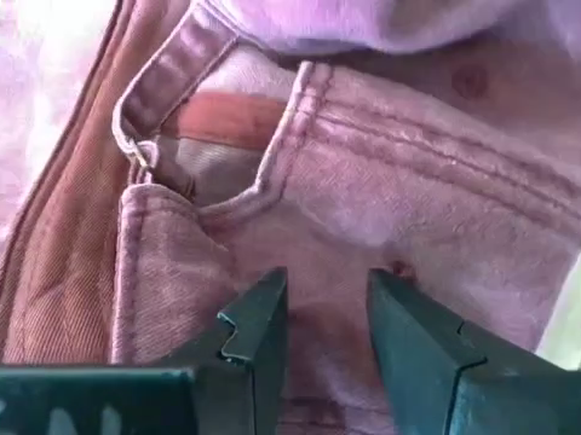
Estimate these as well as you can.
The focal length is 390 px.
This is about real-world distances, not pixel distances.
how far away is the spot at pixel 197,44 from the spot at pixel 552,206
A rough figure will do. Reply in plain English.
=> About 5 inches.
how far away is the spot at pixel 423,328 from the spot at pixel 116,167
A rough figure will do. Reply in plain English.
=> About 4 inches.
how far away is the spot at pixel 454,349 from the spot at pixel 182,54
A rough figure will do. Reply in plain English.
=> About 5 inches.
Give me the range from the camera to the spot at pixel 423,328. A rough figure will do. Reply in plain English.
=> The depth is 3 inches.
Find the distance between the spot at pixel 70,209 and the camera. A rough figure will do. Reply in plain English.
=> That's 5 inches.
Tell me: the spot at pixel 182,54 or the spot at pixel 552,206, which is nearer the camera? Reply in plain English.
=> The spot at pixel 552,206 is nearer the lens.
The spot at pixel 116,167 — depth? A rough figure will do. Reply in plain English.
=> That's 5 inches.
